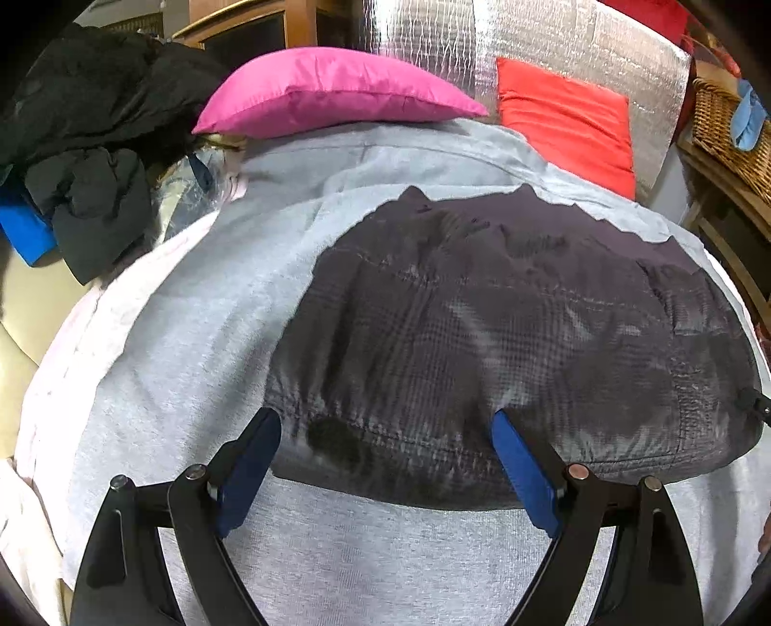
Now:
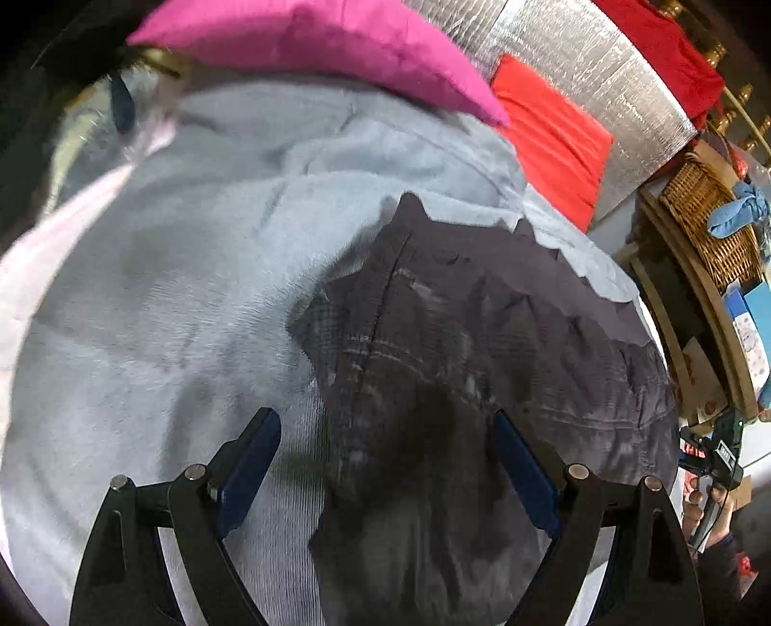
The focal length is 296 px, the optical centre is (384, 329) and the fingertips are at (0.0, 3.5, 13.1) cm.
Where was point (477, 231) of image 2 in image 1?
[475, 200]
